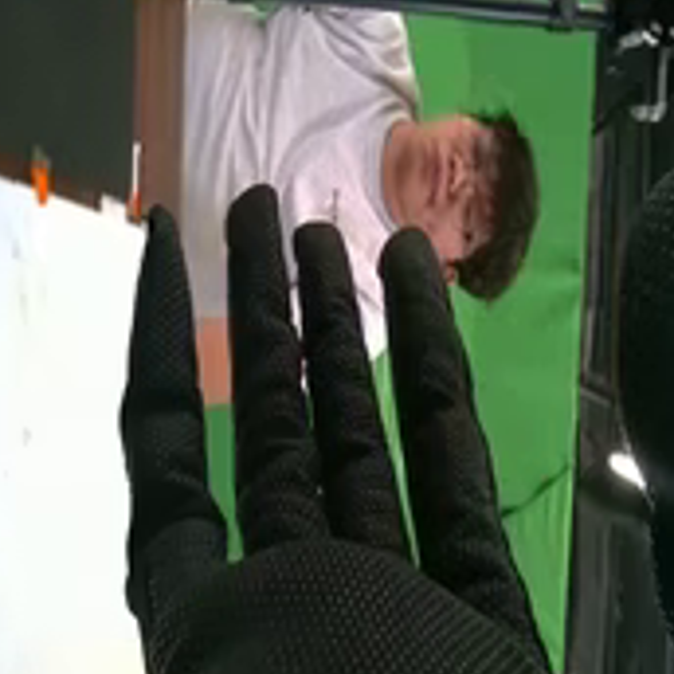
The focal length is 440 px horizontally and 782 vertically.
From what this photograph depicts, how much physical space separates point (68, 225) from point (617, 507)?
117.86 inches

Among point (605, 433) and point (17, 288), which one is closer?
point (17, 288)

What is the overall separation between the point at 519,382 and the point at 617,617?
1.60 metres

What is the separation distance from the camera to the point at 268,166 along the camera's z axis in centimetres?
77.0

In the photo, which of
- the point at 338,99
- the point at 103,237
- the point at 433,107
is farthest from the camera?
the point at 433,107

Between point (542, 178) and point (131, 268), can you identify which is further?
point (542, 178)

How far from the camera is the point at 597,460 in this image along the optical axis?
2.79 metres

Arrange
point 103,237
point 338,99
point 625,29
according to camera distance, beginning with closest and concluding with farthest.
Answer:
point 103,237 → point 625,29 → point 338,99

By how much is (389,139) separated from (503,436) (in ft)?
3.12

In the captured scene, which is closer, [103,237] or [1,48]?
[1,48]

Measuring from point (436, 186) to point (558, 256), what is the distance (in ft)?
3.06

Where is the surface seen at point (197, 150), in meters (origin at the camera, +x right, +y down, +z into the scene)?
(-0.240, -0.180, 0.756)

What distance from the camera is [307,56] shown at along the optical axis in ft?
2.53

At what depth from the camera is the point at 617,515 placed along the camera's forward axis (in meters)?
2.59

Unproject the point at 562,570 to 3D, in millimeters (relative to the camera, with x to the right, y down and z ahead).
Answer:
(773, 450, 1527)

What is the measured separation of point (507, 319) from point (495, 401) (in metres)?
0.16

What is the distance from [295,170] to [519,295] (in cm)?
98.9

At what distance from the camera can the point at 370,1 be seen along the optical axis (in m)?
0.52

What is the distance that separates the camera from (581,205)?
4.846 ft

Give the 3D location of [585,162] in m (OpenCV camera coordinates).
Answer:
(0.833, -0.329, 1.476)

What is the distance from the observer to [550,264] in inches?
58.36

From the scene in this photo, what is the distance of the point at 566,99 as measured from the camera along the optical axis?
146.7 centimetres

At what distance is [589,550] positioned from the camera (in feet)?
9.07
